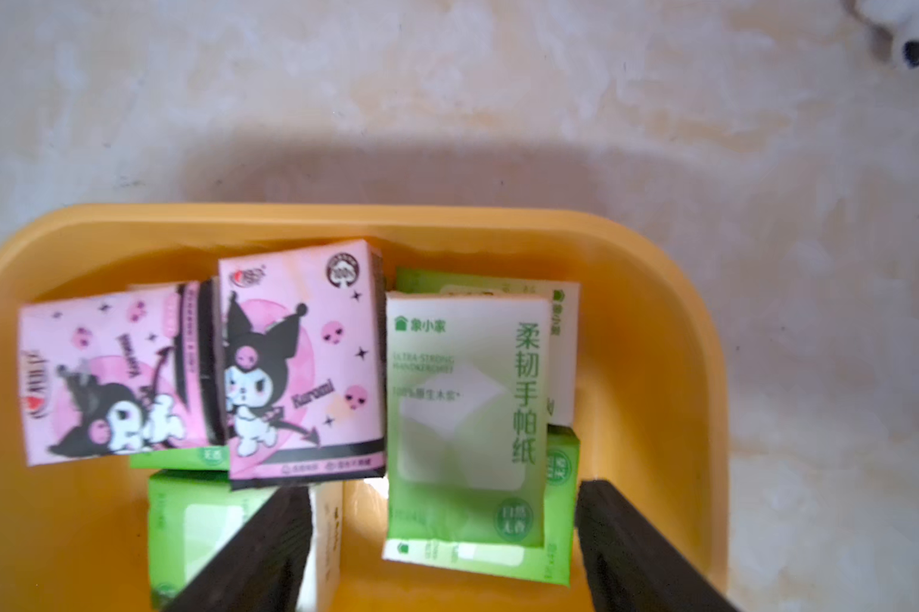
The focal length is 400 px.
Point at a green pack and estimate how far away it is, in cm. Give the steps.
Pixel: (468, 359)
Opposite edges: (388, 418), (546, 421)
Apparent size = sqrt((546 - 388)^2 + (421 - 418)^2) = 158 px
Actual size: about 4.8 cm
Depth = focal length * actual size / apparent size = 400 * 4.8 / 158 = 12.2 cm
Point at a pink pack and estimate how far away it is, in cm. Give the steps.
Pixel: (301, 302)
Opposite edges: (219, 366), (382, 362)
Apparent size = sqrt((382 - 219)^2 + (366 - 362)^2) = 163 px
Actual size: about 5.6 cm
Depth = focal length * actual size / apparent size = 400 * 5.6 / 163 = 13.7 cm
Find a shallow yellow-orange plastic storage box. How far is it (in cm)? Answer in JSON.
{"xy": [43, 577], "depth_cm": 14.9}
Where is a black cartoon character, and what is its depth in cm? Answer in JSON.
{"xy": [127, 423], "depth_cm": 13.3}
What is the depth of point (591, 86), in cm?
18.6
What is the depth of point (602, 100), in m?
0.19
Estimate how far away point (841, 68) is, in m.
0.18
